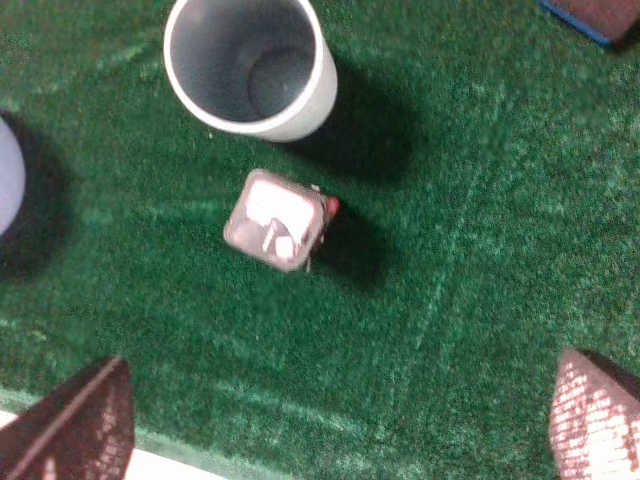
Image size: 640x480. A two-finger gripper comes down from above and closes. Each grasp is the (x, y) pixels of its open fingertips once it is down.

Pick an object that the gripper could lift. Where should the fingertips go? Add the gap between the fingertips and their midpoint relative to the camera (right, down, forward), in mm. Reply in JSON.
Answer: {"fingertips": [[231, 193], [339, 244]], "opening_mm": 67, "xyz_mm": [-20, -12, 336]}

